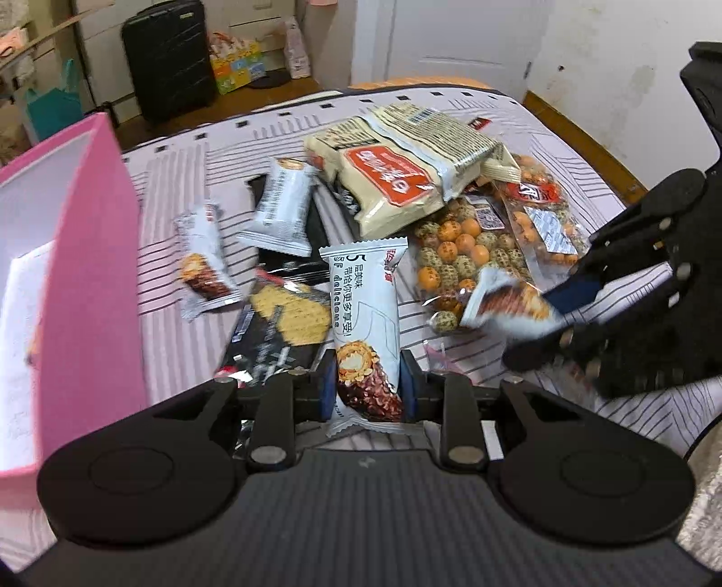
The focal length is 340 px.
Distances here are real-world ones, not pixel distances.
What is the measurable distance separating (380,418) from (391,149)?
0.210m

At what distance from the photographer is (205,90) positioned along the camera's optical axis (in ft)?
3.890

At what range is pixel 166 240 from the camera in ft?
0.837

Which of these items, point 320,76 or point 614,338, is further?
point 320,76

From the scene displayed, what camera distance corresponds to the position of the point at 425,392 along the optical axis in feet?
0.339

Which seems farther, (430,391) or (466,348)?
(466,348)

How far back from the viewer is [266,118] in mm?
375

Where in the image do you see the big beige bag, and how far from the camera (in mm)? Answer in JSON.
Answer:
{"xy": [401, 167], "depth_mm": 235}

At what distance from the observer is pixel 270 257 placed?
0.740ft

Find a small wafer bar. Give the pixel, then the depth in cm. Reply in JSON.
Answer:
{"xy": [202, 267], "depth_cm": 21.3}

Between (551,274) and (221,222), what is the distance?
26.8 cm

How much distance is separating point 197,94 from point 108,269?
1393 millimetres

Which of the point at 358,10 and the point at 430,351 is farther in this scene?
the point at 358,10

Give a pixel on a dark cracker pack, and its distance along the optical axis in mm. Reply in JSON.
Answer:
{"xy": [280, 324], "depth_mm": 193}

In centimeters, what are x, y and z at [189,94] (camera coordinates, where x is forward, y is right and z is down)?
(114.7, -75.3, -79.4)

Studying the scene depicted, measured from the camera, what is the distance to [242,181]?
0.297m

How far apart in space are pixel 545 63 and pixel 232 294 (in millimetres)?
1808

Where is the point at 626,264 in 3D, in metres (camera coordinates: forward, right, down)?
(0.138, 0.137, -0.008)

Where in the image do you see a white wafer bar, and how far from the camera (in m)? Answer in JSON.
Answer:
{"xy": [366, 316], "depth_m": 0.147}

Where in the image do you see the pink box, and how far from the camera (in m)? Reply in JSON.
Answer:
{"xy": [90, 280], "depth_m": 0.143}

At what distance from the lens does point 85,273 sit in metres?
0.140

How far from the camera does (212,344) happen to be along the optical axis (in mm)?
204

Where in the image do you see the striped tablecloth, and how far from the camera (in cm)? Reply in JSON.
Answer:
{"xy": [180, 181], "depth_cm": 30.0}
